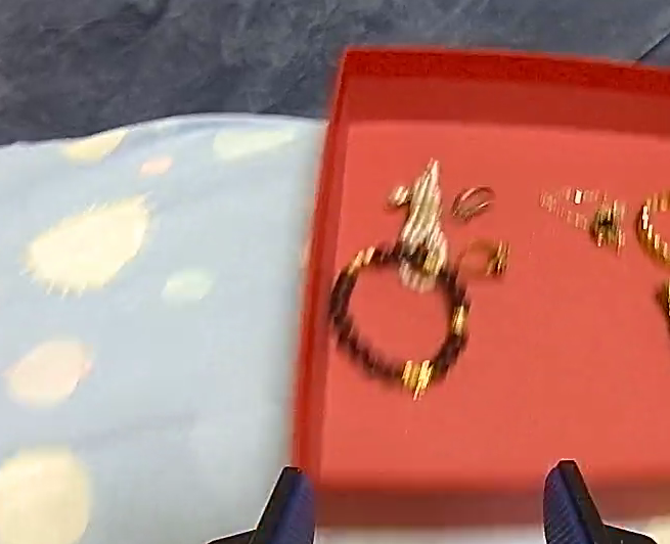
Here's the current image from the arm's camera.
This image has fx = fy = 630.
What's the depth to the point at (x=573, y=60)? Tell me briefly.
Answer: Estimated at 31.3 centimeters.
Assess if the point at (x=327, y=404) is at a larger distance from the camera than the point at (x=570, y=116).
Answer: No
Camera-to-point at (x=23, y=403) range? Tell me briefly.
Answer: Looks like 23.9 centimeters.
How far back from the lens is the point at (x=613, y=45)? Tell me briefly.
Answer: I'd say 68.6 centimeters.
